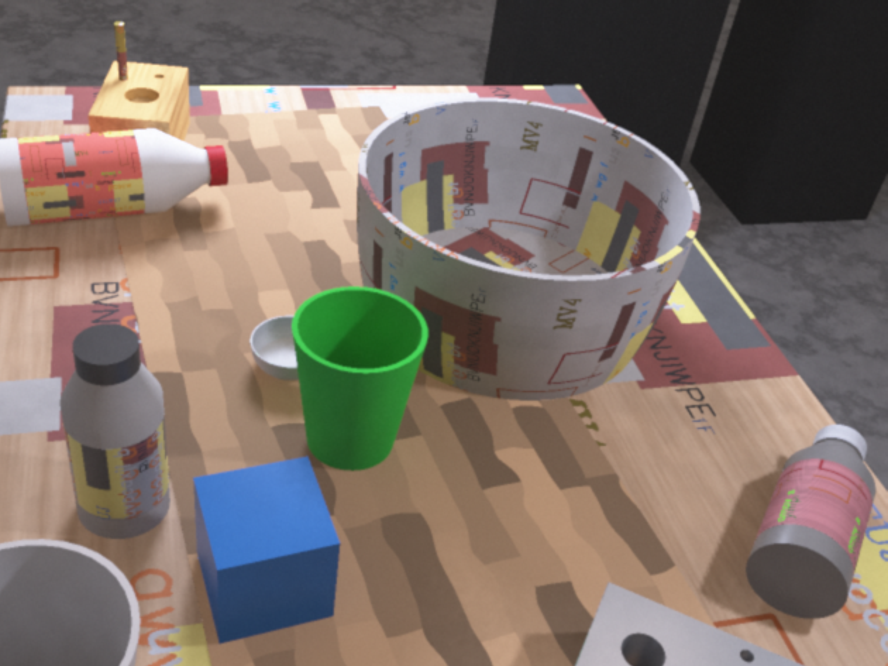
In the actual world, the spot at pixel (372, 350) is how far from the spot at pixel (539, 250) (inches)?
8.9
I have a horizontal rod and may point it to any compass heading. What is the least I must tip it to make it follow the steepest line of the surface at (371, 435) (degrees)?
82
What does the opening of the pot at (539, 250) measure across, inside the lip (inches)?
8.4
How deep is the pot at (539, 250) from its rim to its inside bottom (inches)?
4.0
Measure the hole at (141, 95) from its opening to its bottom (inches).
0.4
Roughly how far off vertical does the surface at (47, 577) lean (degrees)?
8
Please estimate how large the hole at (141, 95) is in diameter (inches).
1.1
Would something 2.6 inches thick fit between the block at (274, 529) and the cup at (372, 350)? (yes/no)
no
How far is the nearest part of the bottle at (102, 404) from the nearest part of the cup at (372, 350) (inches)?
2.9
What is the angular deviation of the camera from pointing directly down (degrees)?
51
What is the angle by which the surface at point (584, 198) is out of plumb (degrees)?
8
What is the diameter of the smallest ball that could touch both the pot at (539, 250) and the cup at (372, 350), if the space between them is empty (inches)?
1.1
